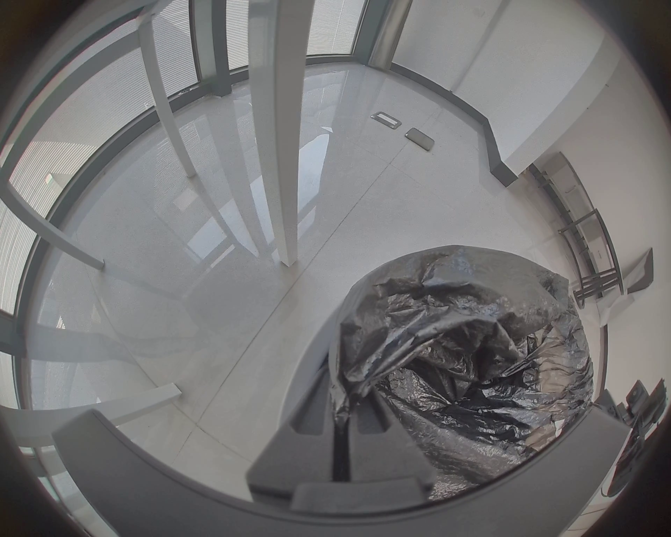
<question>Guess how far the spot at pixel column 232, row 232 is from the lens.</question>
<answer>32.9 centimeters</answer>
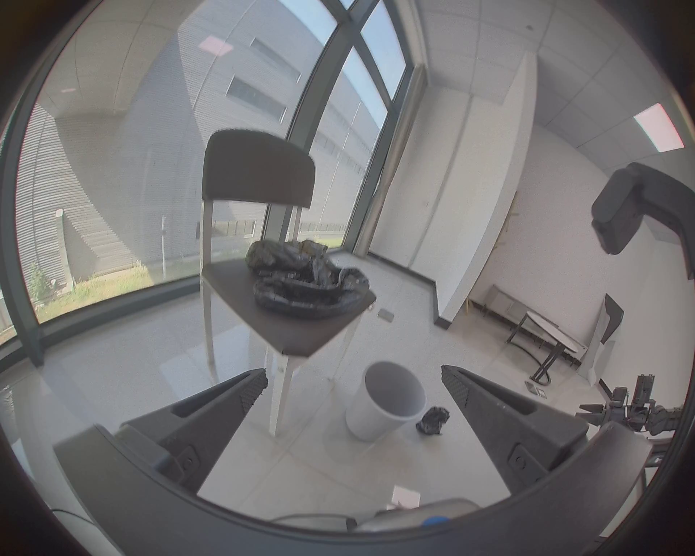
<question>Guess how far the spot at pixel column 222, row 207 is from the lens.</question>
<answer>89.1 centimeters</answer>
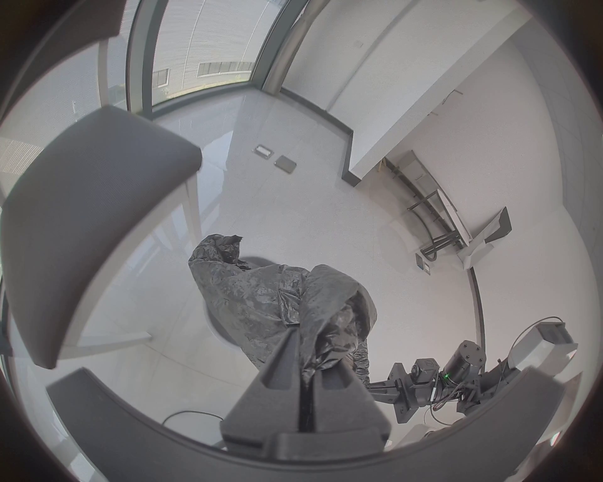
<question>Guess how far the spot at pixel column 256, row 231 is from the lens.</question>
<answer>68.6 centimeters</answer>
